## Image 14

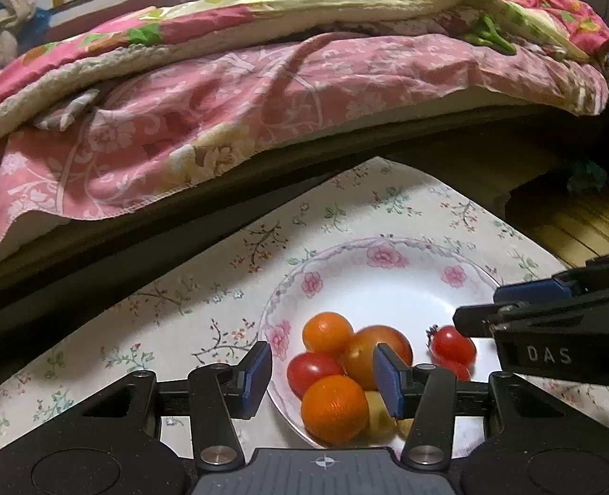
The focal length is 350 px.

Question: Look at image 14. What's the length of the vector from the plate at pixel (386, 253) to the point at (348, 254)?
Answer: Approximately 0.032 m.

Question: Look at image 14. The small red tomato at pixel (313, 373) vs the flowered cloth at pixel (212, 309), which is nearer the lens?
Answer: The small red tomato is the nearer one.

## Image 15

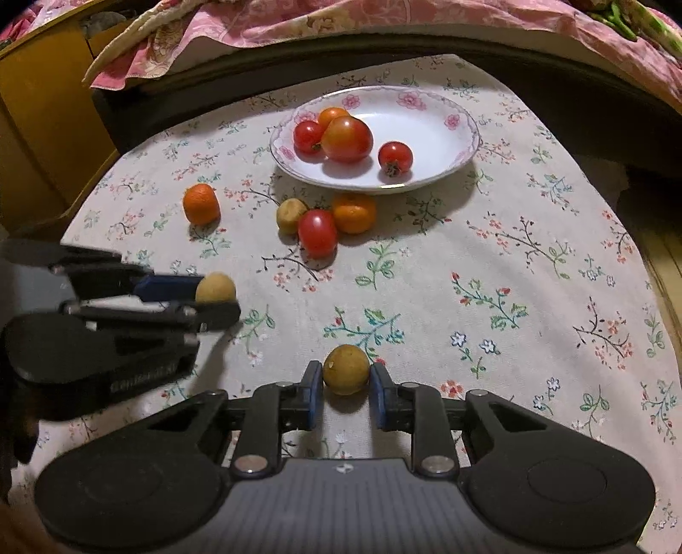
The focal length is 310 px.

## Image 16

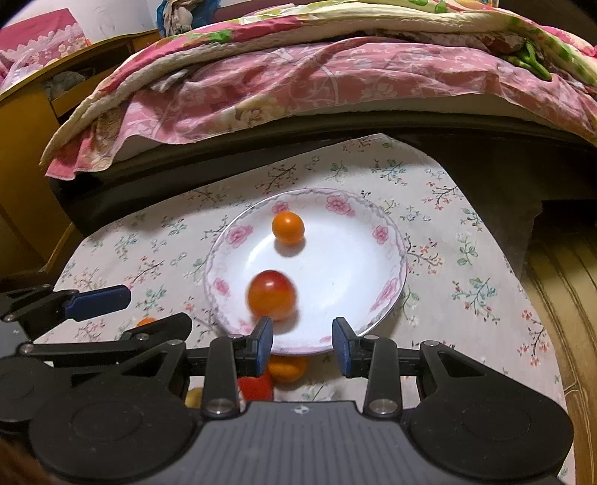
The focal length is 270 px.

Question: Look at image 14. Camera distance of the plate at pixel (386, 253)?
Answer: It's 0.283 m away.

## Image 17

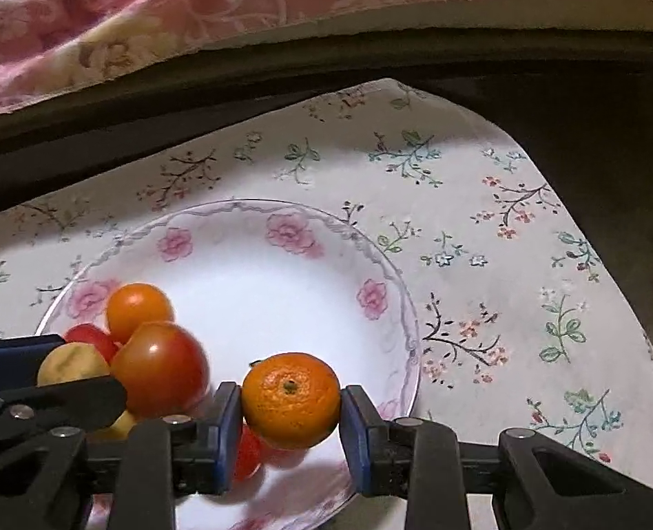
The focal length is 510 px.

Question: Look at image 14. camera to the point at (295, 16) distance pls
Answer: The depth is 0.322 m.

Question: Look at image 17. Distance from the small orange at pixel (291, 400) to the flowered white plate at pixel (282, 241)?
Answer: ~0.141 m

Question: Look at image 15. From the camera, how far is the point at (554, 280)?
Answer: Approximately 0.188 m.

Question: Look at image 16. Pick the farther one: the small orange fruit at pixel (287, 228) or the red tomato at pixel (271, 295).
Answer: The small orange fruit is the farther one.

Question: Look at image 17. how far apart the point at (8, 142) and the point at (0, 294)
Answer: Straight line: 0.115 m.

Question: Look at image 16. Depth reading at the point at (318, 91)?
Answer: Roughly 0.303 m.

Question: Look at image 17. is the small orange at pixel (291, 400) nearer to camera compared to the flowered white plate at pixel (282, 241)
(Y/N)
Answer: Y.

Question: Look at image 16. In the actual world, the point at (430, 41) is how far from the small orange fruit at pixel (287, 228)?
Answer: Somewhere around 0.390 m.

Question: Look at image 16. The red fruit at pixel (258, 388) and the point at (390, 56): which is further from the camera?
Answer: It would be the point at (390, 56).

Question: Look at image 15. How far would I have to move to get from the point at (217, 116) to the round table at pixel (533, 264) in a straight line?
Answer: Roughly 0.426 m.

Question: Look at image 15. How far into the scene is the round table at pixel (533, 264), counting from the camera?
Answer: 0.197 m.

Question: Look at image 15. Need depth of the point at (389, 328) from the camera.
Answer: The point at (389, 328) sits about 0.191 m away.

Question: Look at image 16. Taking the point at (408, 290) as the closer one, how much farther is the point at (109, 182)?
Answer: Depth difference is 0.124 m.

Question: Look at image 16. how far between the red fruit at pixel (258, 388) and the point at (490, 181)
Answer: Looks like 0.489 m.

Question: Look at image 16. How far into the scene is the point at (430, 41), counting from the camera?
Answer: Maybe 0.310 m.

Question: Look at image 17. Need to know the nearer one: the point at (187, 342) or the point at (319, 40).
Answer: I'd say the point at (187, 342).

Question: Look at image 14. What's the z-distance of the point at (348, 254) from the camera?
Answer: About 0.282 m.

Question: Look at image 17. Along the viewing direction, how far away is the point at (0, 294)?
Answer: 0.294 m.

